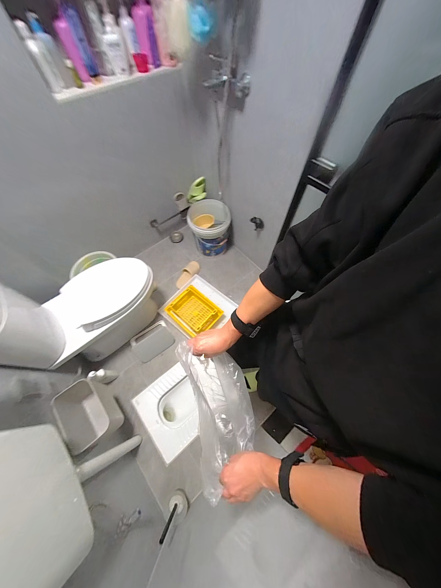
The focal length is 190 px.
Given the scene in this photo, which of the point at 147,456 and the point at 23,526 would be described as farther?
the point at 147,456

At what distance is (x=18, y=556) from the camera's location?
1.249ft

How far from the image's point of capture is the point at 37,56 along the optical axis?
724 millimetres

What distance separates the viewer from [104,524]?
671mm

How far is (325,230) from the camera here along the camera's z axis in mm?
259

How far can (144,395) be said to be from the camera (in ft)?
3.732

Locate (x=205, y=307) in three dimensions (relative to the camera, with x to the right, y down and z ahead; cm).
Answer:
(-10.9, 9.2, 134.1)

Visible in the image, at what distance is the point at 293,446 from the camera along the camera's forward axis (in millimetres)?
1018

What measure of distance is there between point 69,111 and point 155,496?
182.7cm

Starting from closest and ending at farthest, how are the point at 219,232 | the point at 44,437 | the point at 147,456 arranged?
the point at 44,437 → the point at 147,456 → the point at 219,232

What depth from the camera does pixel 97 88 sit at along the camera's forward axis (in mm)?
854

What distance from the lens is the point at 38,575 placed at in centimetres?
38.9

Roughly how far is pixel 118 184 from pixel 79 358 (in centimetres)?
112.4

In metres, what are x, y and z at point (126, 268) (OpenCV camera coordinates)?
(-0.548, -0.151, 1.109)

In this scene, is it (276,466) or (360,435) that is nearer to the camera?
(360,435)

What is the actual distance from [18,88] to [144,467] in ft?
5.846

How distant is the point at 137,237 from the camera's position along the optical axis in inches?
62.09

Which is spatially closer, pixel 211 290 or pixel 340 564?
pixel 340 564

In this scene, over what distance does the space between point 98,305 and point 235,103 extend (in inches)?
47.32

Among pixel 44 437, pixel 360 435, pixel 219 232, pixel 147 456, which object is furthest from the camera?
pixel 219 232

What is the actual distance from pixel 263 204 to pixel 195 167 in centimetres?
57.7

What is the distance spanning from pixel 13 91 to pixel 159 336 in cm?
128.0

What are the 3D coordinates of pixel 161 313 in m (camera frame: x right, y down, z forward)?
(-0.414, 0.136, 1.341)
